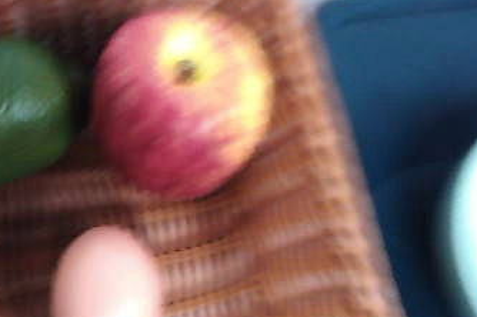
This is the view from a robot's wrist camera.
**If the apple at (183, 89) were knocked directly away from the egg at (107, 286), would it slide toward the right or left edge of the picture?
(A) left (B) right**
B

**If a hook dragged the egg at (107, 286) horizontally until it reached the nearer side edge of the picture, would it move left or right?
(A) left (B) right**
A

